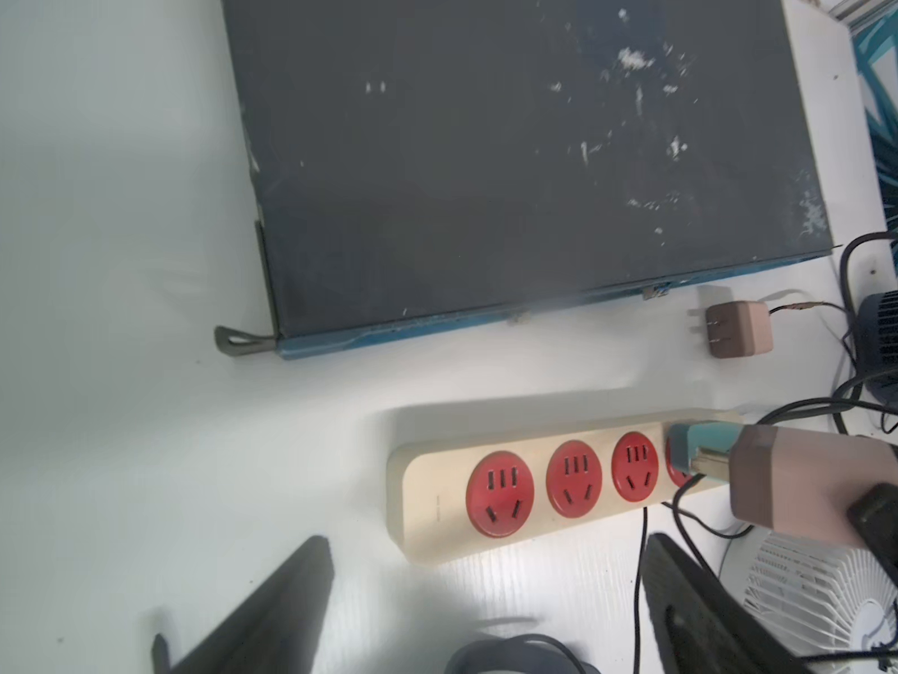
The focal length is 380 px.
Prompt: After going 10 cm forward, am I still short of the cream power strip near (x=477, y=495)? (Y/N)
Response: N.

Prompt: From the jaws, how far left or right is the cream power strip near (x=477, y=495)? Answer in a sentence.
Response: The lateral shift required before the jaws line up with the cream power strip near (x=477, y=495) is 0.4 cm left.

